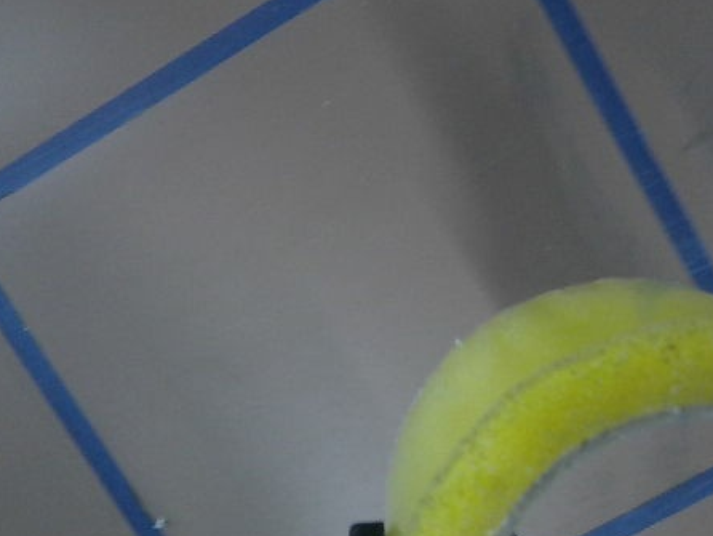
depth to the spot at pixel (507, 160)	27.8 cm
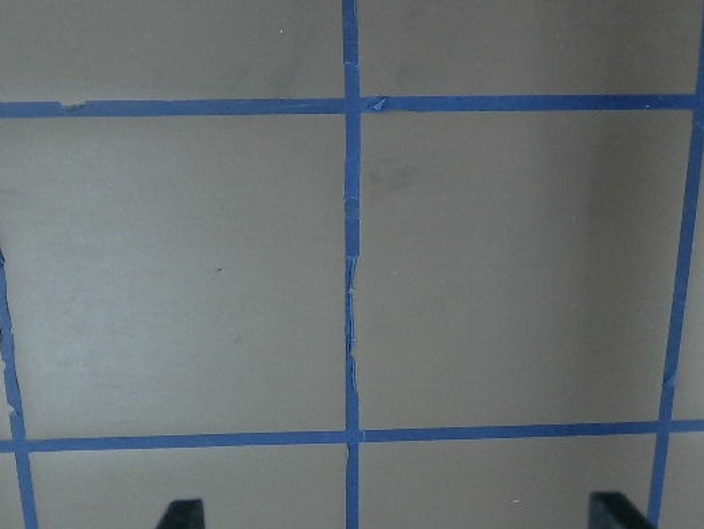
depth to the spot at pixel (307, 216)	43.6 cm
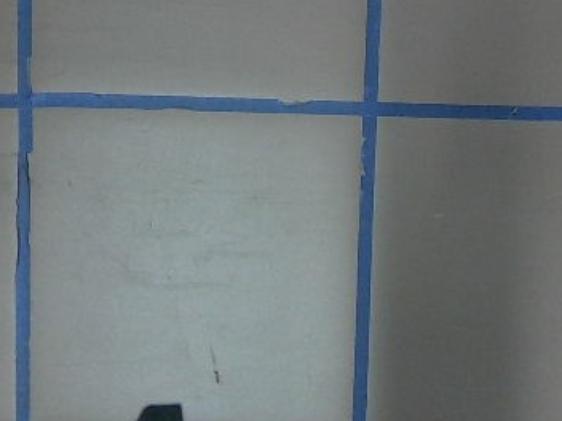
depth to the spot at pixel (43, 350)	55.2 cm
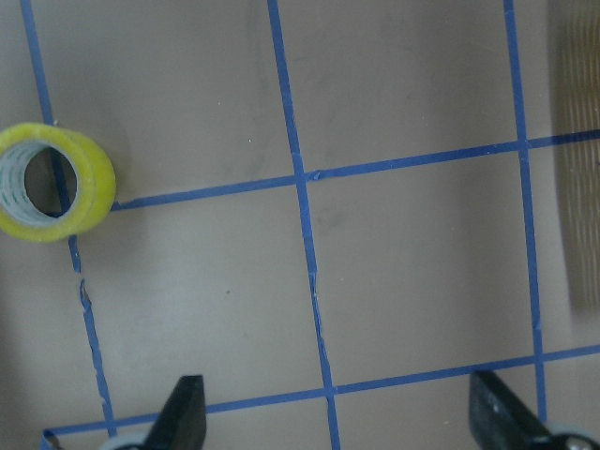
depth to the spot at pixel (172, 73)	43.9 cm
